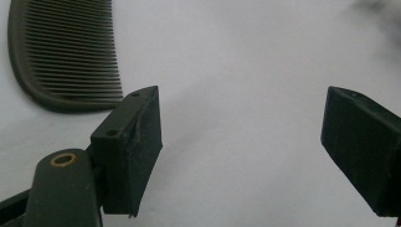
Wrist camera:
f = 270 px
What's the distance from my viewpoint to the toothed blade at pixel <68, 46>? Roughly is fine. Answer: 15 cm.
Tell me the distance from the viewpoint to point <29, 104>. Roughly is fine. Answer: 13 cm.
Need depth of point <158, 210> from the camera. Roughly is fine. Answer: 14 cm.
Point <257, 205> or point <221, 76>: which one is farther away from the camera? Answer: Point <221, 76>.
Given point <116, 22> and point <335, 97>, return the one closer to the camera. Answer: Point <335, 97>.
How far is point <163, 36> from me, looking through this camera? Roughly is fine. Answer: 18 cm.
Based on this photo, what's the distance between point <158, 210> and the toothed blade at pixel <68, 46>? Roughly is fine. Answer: 10 cm.
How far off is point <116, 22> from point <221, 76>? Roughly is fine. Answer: 8 cm.
